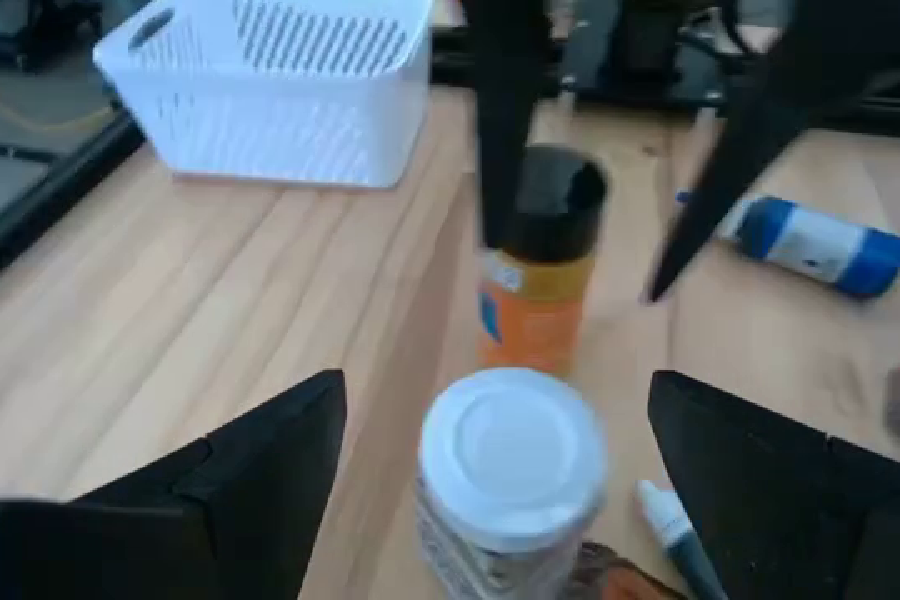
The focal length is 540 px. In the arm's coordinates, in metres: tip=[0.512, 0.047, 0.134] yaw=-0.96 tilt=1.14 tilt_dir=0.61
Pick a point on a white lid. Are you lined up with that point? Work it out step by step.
White lid: pixel (510, 459)
Going straight down, the gripper lands at: (496, 461)
Error right in the image ≈ 0.003 m
Error up in the image ≈ 0.000 m
Image right, in the arm's axes = (cos(yaw), sin(yaw)) = (cos(-0.96), sin(-0.96)) = (0.574, -0.819)
Image up, in the arm's axes = (-sin(yaw), cos(yaw)) = (0.819, 0.574)
Move = error right × image right + error up × image up = 0.003 × (0.574, -0.819) + 0.000 × (0.819, 0.574) = (0.002, -0.002) m
Target = tip + move = (0.512, 0.047) + (0.002, -0.002) = (0.514, 0.045) m
Length of the move = √(0.002² + (-0.002)²) = 0.003 m
Lined up (within 0.02 m)? 0.003 < 0.02, so yes
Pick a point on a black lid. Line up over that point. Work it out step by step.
Black lid: pixel (562, 207)
Going straight down, the gripper lands at: (496, 461)
Error right in the image ≈ 0.027 m
Error up in the image ≈ 0.089 m
Image right, in the arm's axes = (cos(yaw), sin(yaw)) = (cos(-0.96), sin(-0.96)) = (0.574, -0.819)
Image up, in the arm's axes = (-sin(yaw), cos(yaw)) = (0.819, 0.574)
Move = error right × image right + error up × image up = 0.027 × (0.574, -0.819) + 0.089 × (0.819, 0.574) = (0.088, 0.029) m
Target = tip + move = (0.512, 0.047) + (0.088, 0.029) = (0.600, 0.076) m
Length of the move = √(0.088² + 0.029²) = 0.093 m
Lined up already (within 0.02 m)? 0.093 ≥ 0.02, so no
